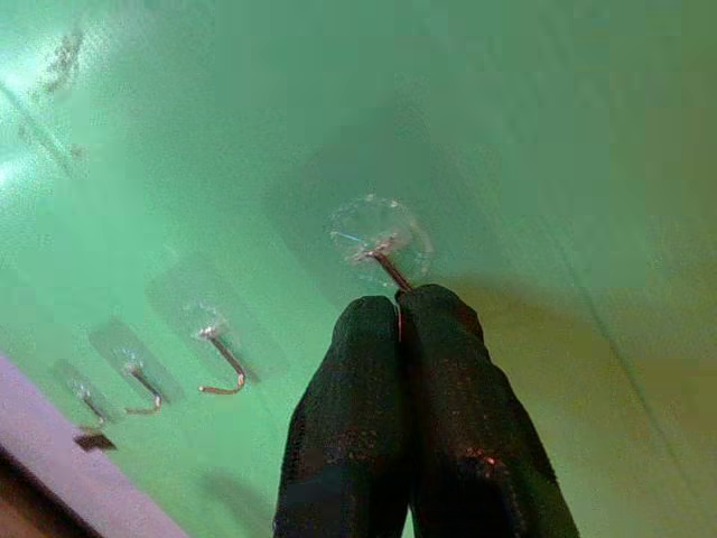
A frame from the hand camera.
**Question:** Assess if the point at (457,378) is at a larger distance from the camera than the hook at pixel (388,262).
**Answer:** No.

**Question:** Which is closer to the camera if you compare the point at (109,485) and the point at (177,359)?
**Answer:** point at (177,359)

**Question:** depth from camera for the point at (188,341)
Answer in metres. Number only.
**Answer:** 0.187

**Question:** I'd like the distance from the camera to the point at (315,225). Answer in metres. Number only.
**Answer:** 0.117

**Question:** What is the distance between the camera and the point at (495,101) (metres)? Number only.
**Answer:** 0.081

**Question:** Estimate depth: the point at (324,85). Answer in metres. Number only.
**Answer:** 0.095

